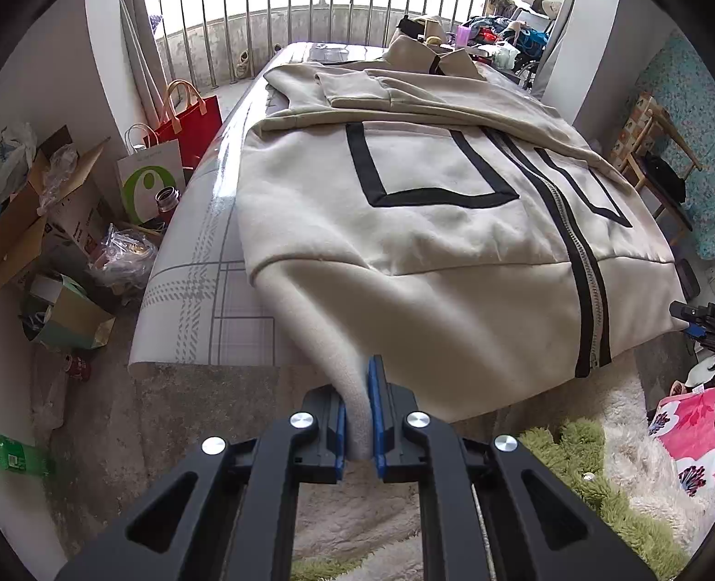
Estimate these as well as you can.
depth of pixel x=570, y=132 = 32.4 centimetres
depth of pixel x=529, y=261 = 16.0 centimetres
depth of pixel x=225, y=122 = 26.0 centimetres
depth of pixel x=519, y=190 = 19.0 centimetres
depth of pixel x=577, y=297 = 15.9 centimetres
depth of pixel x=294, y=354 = 13.8 centimetres
